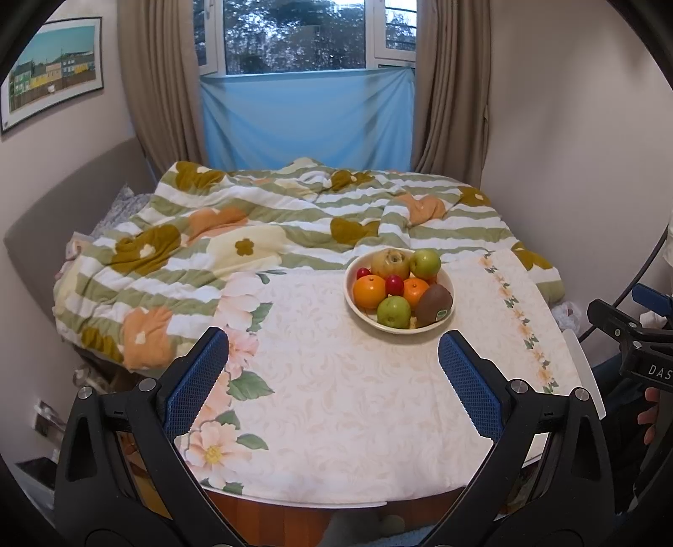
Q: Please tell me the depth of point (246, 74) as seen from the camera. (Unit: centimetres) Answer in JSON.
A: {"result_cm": 121.4}
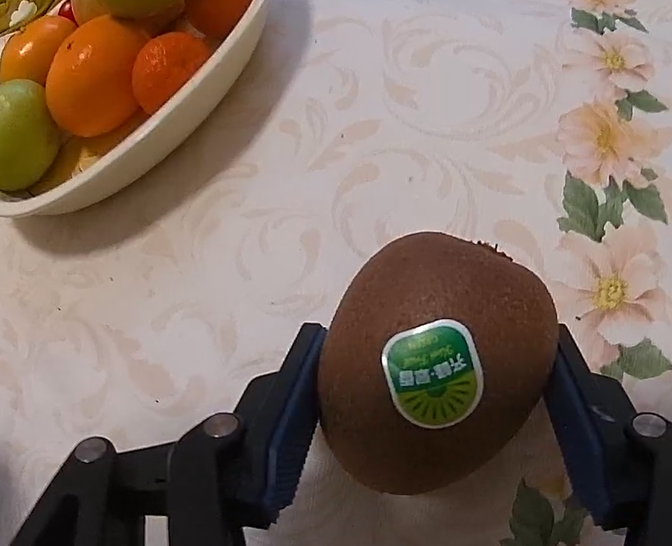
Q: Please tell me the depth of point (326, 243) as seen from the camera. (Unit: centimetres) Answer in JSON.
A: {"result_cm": 15.2}
